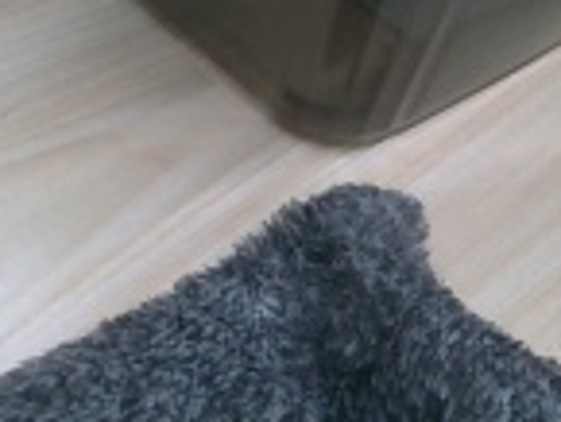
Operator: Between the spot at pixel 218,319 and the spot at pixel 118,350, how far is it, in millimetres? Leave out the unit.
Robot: 26
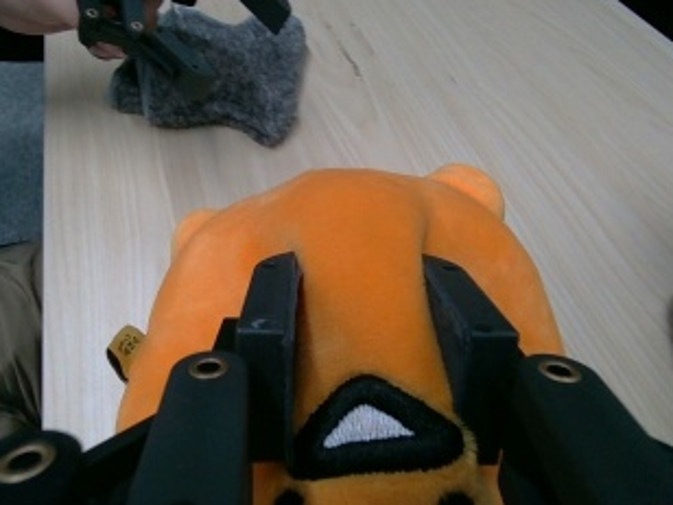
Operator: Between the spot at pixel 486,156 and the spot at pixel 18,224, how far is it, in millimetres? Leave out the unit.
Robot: 1139
